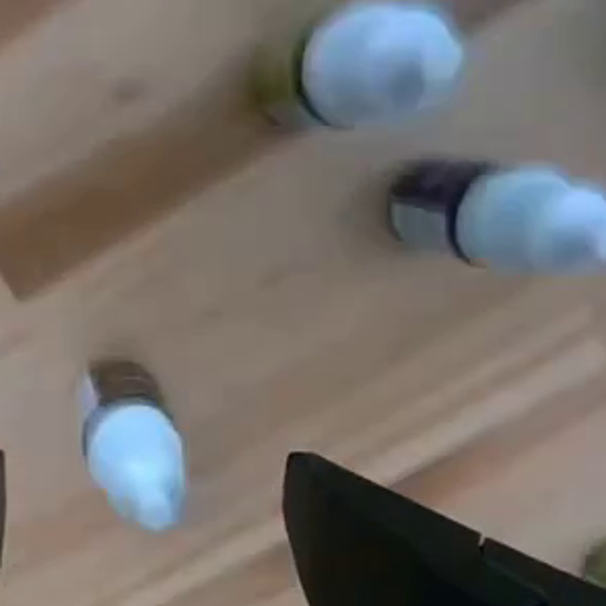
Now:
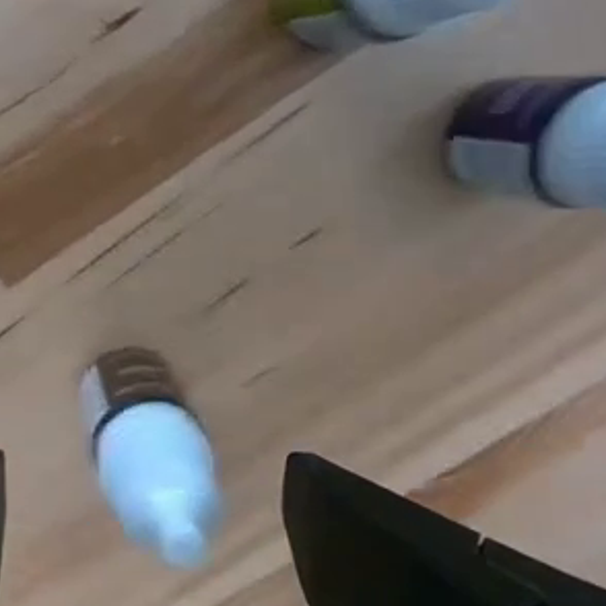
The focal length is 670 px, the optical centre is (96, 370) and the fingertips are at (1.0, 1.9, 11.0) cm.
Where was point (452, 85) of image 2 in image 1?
[392, 163]
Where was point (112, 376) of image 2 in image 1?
[103, 380]
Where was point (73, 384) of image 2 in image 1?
[70, 384]
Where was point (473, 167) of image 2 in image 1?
[408, 229]
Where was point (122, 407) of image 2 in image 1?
[110, 407]
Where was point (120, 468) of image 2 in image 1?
[107, 460]
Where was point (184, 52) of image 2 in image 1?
[177, 122]
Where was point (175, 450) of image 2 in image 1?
[155, 446]
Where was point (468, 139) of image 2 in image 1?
[404, 206]
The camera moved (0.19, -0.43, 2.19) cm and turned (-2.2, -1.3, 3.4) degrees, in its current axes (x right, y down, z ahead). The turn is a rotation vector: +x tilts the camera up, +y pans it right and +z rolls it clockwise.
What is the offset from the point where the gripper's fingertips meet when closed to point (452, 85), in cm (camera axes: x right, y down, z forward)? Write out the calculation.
Same point in image 1: (392, 163)
Lens distortion: small
Without the rotation = (392, 163) rotated by (2.2, 1.3, -3.4) degrees = (401, 114)
Shift in x = 401 - 452 = -51 px
Pixels from centre = 401 - 96 = 305 px
Depth = (focal length * move right - pixels from centre * move ahead) / shift = (670 * 0.19 - 305 * 2.19) / (-51) = (127.3 - 667.95) / (-51) = -540.65 / (-51) = 10.6 cm
Right of the camera = (x - centre x) * depth / focal length = (452 - 96) * 10.6 / 670 = 5.6 cm
Down from the camera = (y - centre y) * depth / focal length = (85 - 370) * 10.6 / 670 = -4.5 cm
From the fingertips = (right, down, depth) - fingertips = (5.6, -4.5, 10.6) - (1.0, 1.9, 11.0) = (4.6, -6.4, -0.4) cm
Would the fingertips close on that exact spot? no
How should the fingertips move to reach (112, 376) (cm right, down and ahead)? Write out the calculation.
Same point in image 1: (103, 380)
Lens distortion: small
Without the rotation = (103, 380) rotated by (2.2, 1.3, -3.4) degrees = (118, 353)
Shift in y = 353 - 376 = -23 px
Pixels from centre = 353 - 370 = -17 px
Depth = (focal length * move down - pixels from centre * move ahead) / shift = (670 * (-0.43) - (-17) * 2.19) / (-23) = (-288.1 - (-37.23)) / (-23) = -250.87 / (-23) = 10.9 cm
Right of the camera = (x - centre x) * depth / focal length = (112 - 96) * 10.9 / 670 = 0.3 cm
Down from the camera = (y - centre y) * depth / focal length = (376 - 370) * 10.9 / 670 = 0.1 cm
From the fingertips = (right, down, depth) - fingertips = (0.3, 0.1, 10.9) - (1.0, 1.9, 11.0) = (-0.7, -1.8, -0.1) cm
Would the fingertips close on that exact spot? maybe
